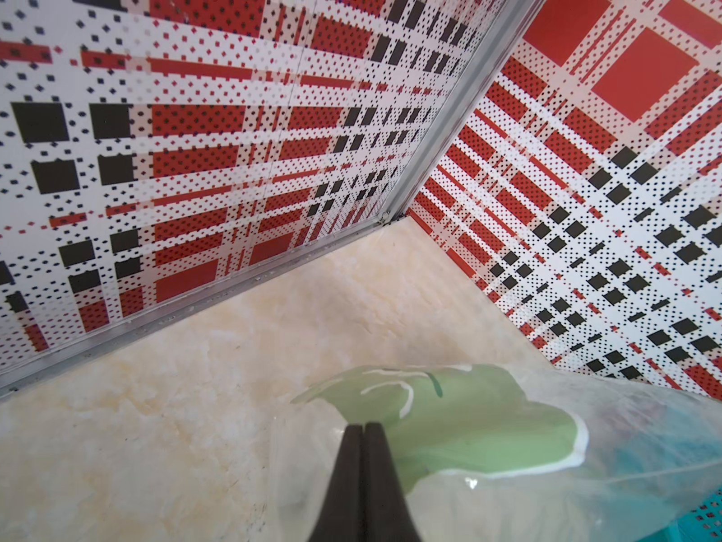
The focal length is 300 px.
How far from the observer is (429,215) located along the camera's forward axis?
60.5 cm

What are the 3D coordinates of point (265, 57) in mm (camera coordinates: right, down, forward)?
(-69, -144, 217)

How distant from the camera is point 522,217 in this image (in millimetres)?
506

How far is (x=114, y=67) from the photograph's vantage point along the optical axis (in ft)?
0.529

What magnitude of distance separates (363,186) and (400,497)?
1.518 ft

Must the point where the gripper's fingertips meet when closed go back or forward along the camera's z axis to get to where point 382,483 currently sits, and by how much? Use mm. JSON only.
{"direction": "back", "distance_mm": 25}

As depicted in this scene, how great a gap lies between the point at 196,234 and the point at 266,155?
0.101 meters

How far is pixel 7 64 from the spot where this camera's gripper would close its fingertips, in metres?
0.211

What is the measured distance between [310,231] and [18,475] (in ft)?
1.182

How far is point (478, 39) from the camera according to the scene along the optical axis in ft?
1.365

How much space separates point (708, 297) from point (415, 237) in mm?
408

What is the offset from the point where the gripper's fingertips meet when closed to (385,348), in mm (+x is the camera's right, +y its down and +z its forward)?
(31, 41, 290)

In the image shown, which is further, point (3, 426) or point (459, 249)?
point (459, 249)

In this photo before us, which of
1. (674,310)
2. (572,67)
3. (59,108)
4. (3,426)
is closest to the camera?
(59,108)

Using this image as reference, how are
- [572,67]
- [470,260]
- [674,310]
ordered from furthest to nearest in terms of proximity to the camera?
[470,260]
[674,310]
[572,67]

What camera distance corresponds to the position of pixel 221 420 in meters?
0.262

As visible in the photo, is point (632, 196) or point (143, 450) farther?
point (632, 196)

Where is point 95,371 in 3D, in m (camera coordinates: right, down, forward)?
(-0.211, 0.075, 0.243)

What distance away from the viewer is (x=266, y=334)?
1.066ft

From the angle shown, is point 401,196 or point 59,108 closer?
point 59,108

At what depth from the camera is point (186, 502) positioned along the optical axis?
0.223 m

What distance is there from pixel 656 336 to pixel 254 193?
1.956 ft

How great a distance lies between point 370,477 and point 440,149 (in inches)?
20.75

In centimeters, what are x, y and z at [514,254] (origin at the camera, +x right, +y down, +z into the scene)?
(27.1, -2.7, 53.9)

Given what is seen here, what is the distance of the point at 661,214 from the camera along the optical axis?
0.400 meters

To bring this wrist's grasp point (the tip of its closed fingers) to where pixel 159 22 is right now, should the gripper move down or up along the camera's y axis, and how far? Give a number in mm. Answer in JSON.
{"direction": "up", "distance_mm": 174}

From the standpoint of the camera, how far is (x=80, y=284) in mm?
246
